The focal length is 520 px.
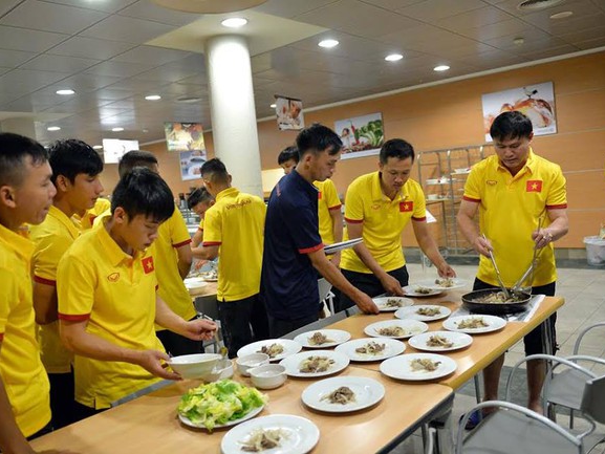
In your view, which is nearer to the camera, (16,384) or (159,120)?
(16,384)

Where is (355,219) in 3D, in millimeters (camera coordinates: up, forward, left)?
(46, 3213, -334)

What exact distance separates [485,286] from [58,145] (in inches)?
90.7

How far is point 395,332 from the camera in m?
2.17

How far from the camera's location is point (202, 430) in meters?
1.46

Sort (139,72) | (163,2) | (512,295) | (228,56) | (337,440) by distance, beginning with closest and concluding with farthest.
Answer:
(337,440)
(163,2)
(512,295)
(228,56)
(139,72)

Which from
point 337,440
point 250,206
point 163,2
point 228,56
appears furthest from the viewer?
point 228,56

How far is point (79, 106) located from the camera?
25.3 ft

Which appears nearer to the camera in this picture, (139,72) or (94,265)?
(94,265)

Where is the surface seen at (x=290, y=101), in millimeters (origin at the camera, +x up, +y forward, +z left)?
(1582, 6485, 145)

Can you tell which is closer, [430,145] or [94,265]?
[94,265]

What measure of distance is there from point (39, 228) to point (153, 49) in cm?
355

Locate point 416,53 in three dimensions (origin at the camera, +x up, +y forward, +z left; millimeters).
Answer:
(2104, 6262, -1390)

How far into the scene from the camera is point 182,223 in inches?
115

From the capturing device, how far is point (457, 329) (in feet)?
6.96

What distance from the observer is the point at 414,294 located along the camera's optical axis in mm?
2788

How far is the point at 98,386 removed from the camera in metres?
1.81

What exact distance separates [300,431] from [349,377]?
350 mm

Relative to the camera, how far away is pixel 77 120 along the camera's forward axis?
8.97m

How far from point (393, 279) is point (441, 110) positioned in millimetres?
6308

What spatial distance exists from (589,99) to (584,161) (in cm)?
86

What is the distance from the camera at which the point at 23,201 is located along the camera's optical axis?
1408 millimetres

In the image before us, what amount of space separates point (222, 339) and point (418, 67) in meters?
4.96
